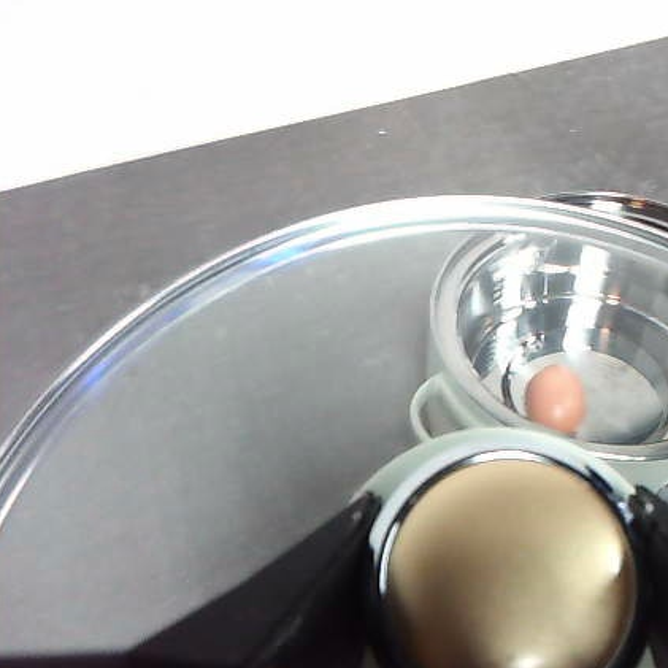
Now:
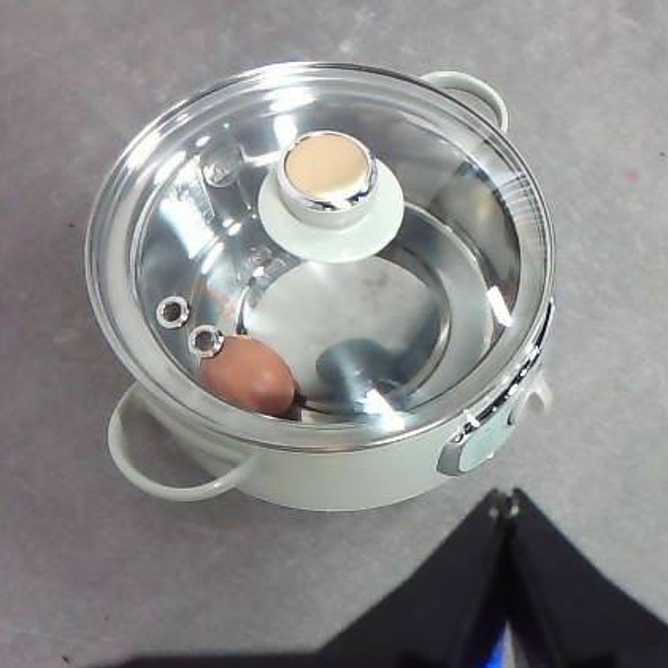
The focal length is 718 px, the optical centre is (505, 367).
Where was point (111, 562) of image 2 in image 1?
hidden
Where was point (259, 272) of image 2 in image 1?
[532, 339]
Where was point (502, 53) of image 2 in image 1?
out of view
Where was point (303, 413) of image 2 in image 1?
hidden
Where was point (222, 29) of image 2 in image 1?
[537, 178]
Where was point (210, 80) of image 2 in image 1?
hidden
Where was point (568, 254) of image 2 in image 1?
out of view
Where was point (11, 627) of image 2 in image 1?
hidden
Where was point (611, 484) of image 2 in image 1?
out of view
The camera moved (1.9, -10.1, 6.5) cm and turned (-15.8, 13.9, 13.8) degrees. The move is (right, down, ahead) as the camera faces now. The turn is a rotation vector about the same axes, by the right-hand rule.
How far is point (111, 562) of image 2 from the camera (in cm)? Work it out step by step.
Same point in image 1: hidden, so can't triangulate
Depth ≈ 43.1 cm
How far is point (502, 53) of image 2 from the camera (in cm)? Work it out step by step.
Same point in image 1: out of view, so can't triangulate
Depth ≈ 63.6 cm
